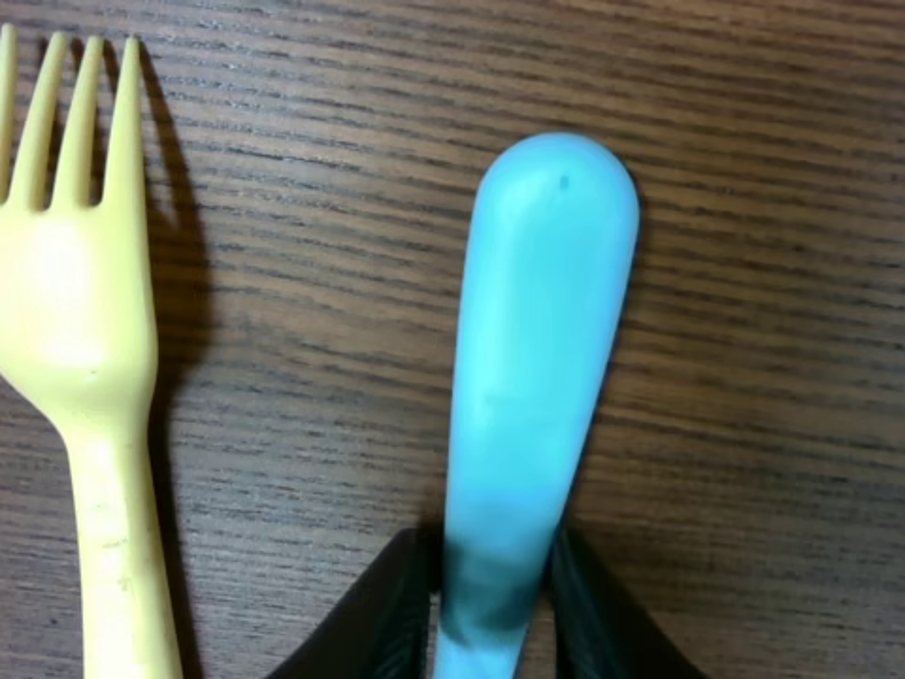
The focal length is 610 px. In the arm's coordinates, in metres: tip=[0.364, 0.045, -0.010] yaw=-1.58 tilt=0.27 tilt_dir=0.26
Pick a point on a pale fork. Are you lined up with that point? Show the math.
Pale fork: pixel (61, 302)
Where the gripper would land: (487, 557)
Gap right in the picture ≈ -0.059 m
Gap up in the picture ≈ 0.040 m
Picture right, in the arm's axes = (cos(yaw), sin(yaw)) = (cos(-1.58), sin(-1.58)) = (-0.009, -1.000)
Picture up, in the arm's axes = (-sin(yaw), cos(yaw)) = (1.000, -0.009)
Move = gap right × picture right + gap up × picture up = -0.059 × (-0.009, -1.000) + 0.040 × (1.000, -0.009) = (0.041, 0.059) m
Goal = tip + move = (0.364, 0.045) + (0.041, 0.059) = (0.405, 0.104) m
Distance to move = √(0.041² + 0.059²) = 0.072 m
Lined up (within 0.02 m)? 0.072 ≥ 0.02, so no
